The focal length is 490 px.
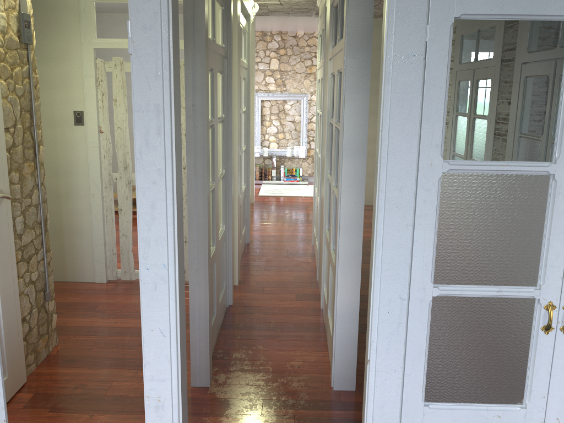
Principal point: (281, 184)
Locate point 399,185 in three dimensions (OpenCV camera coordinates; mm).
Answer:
(383, 4, 1587)

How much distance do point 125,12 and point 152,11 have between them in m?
6.77

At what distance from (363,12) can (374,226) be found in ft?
4.78

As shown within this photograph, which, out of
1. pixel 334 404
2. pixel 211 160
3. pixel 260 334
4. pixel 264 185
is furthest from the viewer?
pixel 264 185

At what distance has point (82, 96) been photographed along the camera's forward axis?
437 centimetres

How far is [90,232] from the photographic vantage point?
460cm

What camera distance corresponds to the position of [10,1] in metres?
2.87

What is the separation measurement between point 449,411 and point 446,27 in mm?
1325

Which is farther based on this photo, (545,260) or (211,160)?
(211,160)

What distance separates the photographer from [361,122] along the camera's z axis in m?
2.74

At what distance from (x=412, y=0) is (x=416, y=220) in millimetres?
693

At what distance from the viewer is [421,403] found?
5.72 feet

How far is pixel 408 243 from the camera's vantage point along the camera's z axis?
1.62 meters

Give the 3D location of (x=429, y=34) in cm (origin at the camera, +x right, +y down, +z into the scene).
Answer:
(46, -46, 151)

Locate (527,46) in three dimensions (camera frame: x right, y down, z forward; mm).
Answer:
(767, -430, 1524)

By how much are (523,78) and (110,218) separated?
12.9ft

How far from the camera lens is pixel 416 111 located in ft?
5.06

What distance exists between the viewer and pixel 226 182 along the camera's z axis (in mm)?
3972

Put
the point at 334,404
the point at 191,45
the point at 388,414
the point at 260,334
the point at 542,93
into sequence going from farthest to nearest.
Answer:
the point at 260,334
the point at 334,404
the point at 191,45
the point at 388,414
the point at 542,93

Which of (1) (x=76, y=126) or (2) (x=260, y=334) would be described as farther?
(1) (x=76, y=126)

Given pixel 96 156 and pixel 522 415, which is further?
pixel 96 156

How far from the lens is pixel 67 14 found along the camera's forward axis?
4242 millimetres

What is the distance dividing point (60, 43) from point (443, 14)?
12.4 ft
